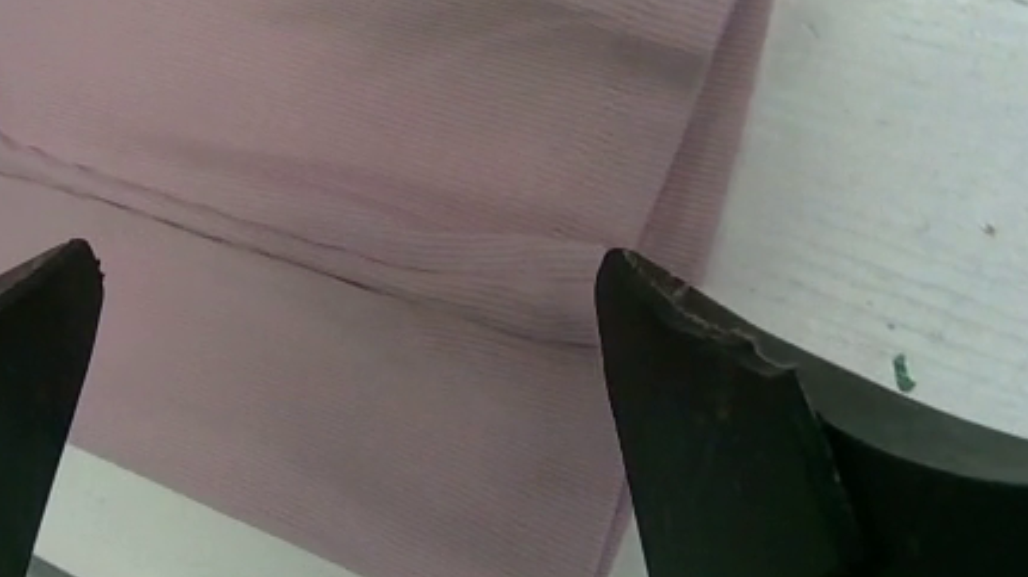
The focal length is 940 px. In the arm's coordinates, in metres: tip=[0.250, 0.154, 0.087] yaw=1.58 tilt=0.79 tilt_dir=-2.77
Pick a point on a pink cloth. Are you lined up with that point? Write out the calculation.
Pink cloth: at (349, 70)
Going straight down, the gripper lands at: (469, 190)
Gap right in the image: about -0.030 m
Gap up in the image: about 0.027 m
Image right, in the arm's axes = (cos(yaw), sin(yaw)) = (cos(1.58), sin(1.58)) = (-0.009, 1.000)
Image up, in the arm's axes = (-sin(yaw), cos(yaw)) = (-1.000, -0.009)
Move = gap right * image right + gap up * image up = -0.030 * (-0.009, 1.000) + 0.027 * (-1.000, -0.009) = (-0.027, -0.030) m
Target = tip + move = (0.250, 0.154) + (-0.027, -0.030) = (0.223, 0.124) m
Distance to move = sqrt((-0.027)^2 + (-0.030)^2) = 0.040 m
Lined up (within 0.02 m)? 0.040 >= 0.02, so no
